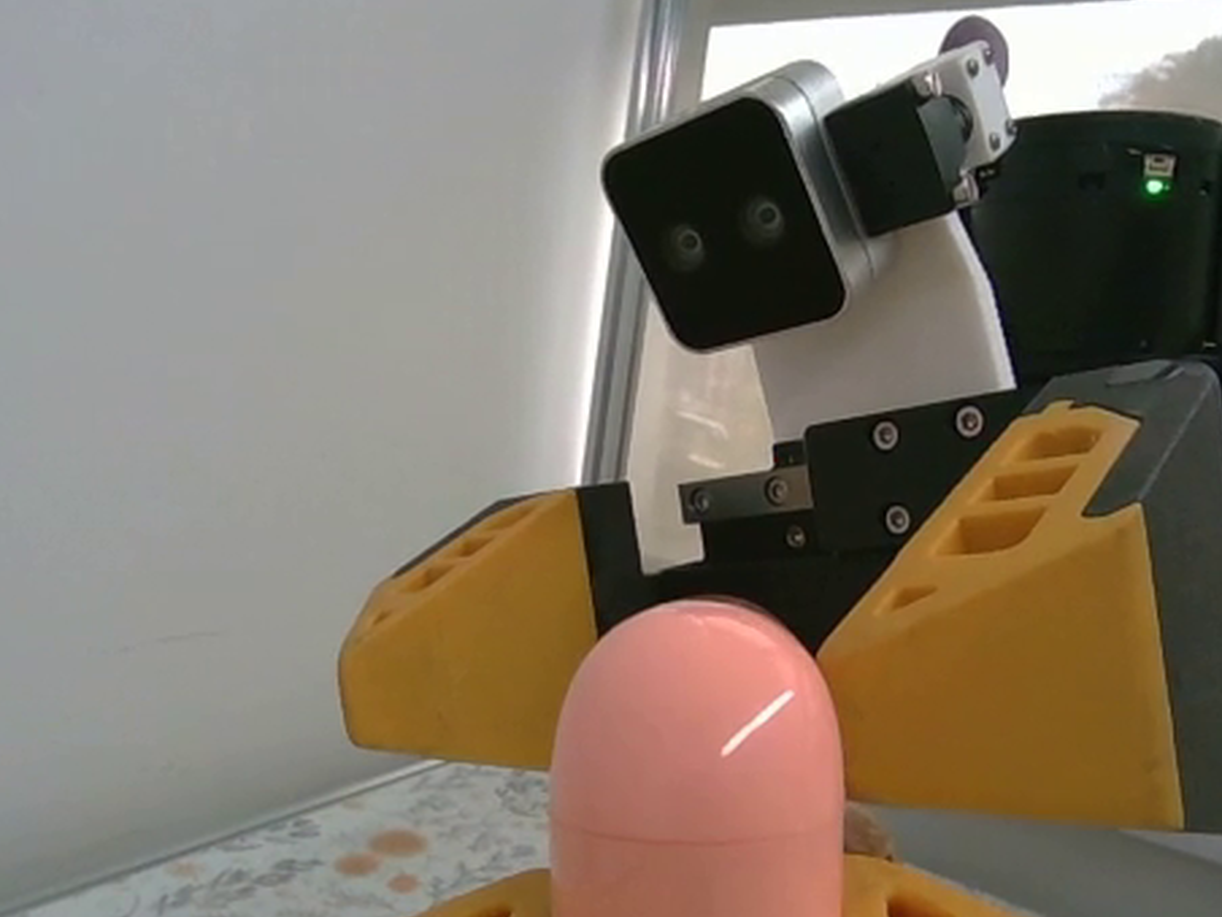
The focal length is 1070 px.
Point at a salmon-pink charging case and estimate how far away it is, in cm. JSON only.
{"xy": [696, 810], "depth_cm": 6.7}
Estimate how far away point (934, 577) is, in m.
0.12
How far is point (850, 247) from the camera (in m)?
0.19
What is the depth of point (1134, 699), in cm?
10.9
